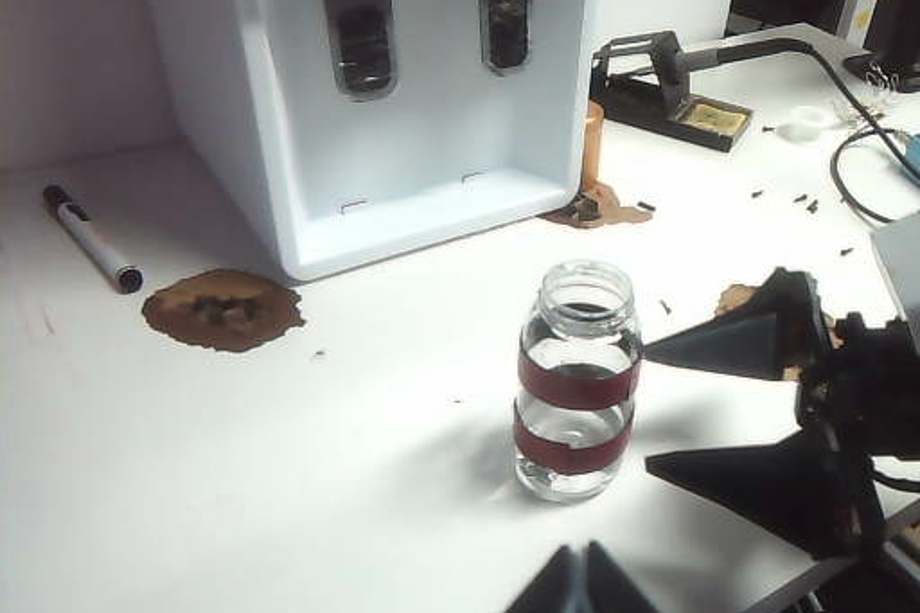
From the camera's viewpoint, the closer of the bottle at (575,383) and the gray-black baffle at (504,15) is the bottle.
The Euclidean distance from the marker at (88,236) to the copper cylinder at (593,142) measures 0.399 m.
Checking the copper cylinder at (593,142) against the marker at (88,236), the farther from the camera turns out to be the copper cylinder.
